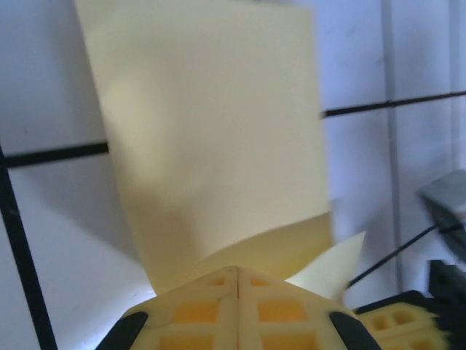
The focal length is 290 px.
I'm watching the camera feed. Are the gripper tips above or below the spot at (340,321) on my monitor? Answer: above
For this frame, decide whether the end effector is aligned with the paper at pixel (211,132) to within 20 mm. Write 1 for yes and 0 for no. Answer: 0
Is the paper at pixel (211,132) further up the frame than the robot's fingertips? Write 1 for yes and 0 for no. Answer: 1
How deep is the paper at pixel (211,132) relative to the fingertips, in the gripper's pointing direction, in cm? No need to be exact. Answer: 4 cm
